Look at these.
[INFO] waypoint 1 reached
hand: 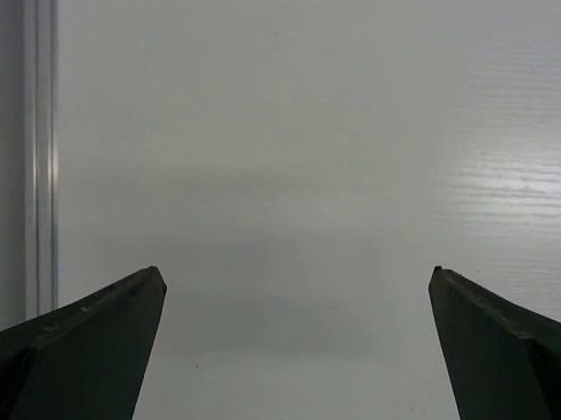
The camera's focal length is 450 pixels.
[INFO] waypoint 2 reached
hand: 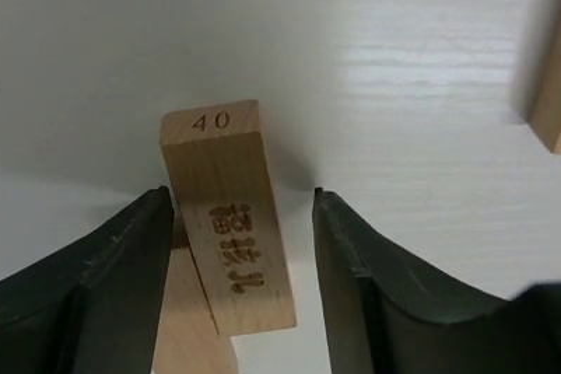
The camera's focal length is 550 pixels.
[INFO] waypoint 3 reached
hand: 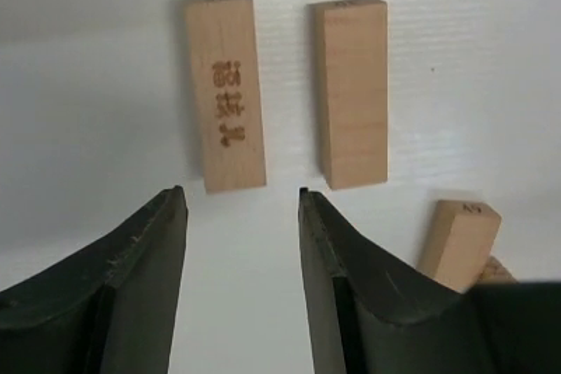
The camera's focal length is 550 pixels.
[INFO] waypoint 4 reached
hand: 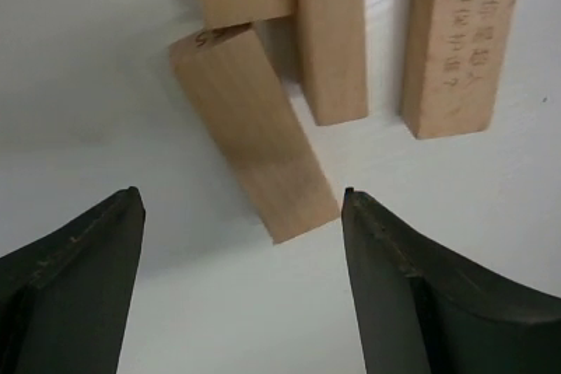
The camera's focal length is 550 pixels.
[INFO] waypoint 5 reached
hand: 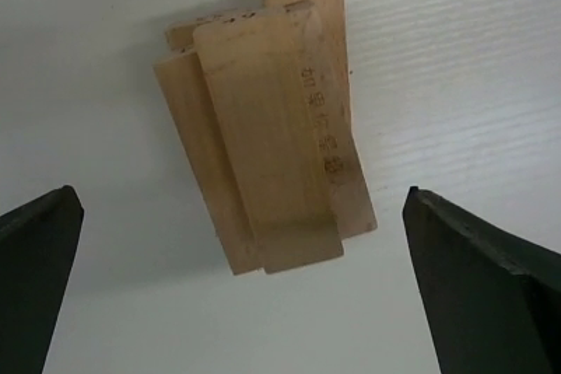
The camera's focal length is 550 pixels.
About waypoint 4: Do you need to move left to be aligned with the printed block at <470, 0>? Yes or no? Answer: no
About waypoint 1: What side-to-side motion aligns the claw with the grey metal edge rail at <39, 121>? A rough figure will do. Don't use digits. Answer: left by eight inches
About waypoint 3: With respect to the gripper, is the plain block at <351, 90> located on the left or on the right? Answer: right
